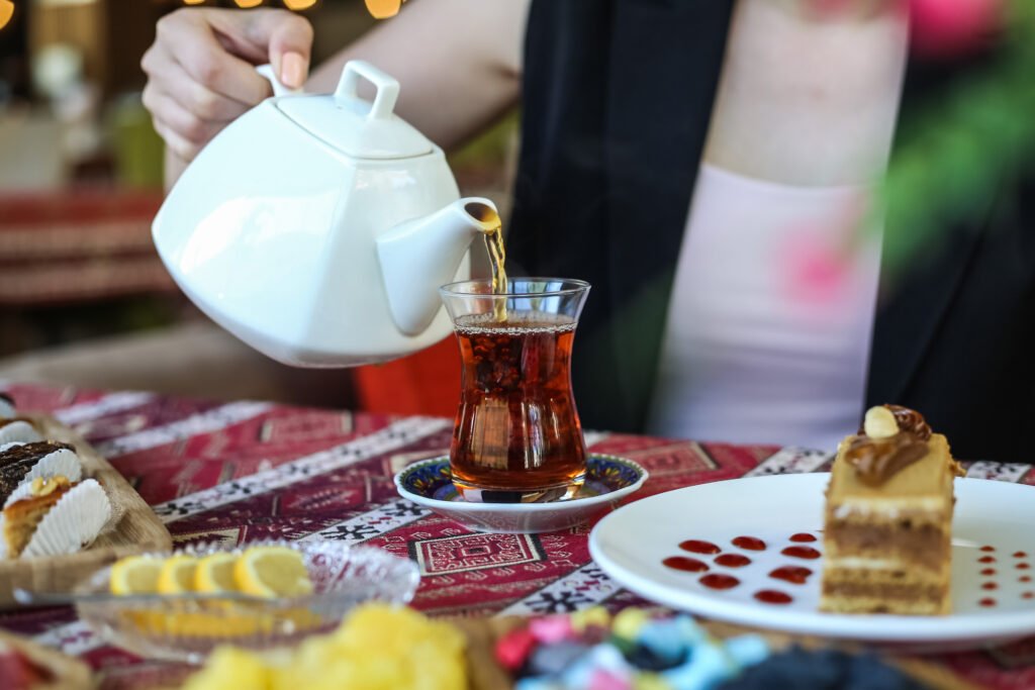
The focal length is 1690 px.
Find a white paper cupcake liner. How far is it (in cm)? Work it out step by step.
Location: (72, 521)
Endpoints: (22, 557), (105, 493)
Size in pixels = √((105 − 22)² + (557 − 493)²) = 105 px
True size ≈ 4.6 cm
Depth = focal length × true size / size in pixels = 1690 × 4.6 / 105 = 74.0 cm
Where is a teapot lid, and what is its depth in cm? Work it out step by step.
Location: (358, 118)
Endpoints: (275, 99), (431, 142)
Size in pixels = √((431 − 275)² + (142 − 99)²) = 162 px
True size ≈ 8.3 cm
Depth = focal length × true size / size in pixels = 1690 × 8.3 / 162 = 86.6 cm
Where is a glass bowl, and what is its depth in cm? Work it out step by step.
Location: (240, 611)
Endpoints: (90, 627), (419, 574)
Size in pixels = √((419 − 90)² + (627 − 574)²) = 333 px
True size ≈ 12.6 cm
Depth = focal length × true size / size in pixels = 1690 × 12.6 / 333 = 63.9 cm
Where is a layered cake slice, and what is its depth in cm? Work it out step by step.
Location: (890, 519)
Endpoints: (879, 612), (901, 407)
Size in pixels = √((901 − 879)² + (612 − 407)²) = 206 px
True size ≈ 8.3 cm
Depth = focal length × true size / size in pixels = 1690 × 8.3 / 206 = 68.1 cm
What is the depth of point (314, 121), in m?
0.859
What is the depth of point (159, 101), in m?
1.028
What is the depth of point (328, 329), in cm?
84.5
